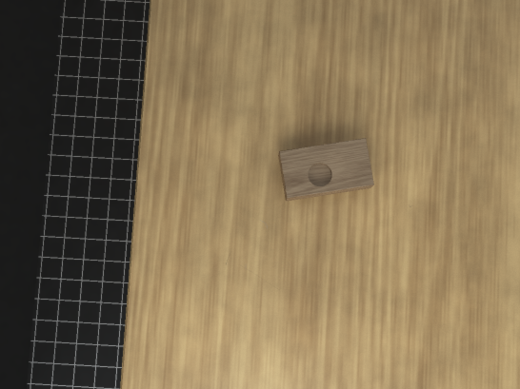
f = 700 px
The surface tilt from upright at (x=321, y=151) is 90°.
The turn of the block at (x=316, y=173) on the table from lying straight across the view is 9°.
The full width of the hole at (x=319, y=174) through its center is 2.3 cm.
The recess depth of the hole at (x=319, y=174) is 0.7 cm.
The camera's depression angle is 81°.
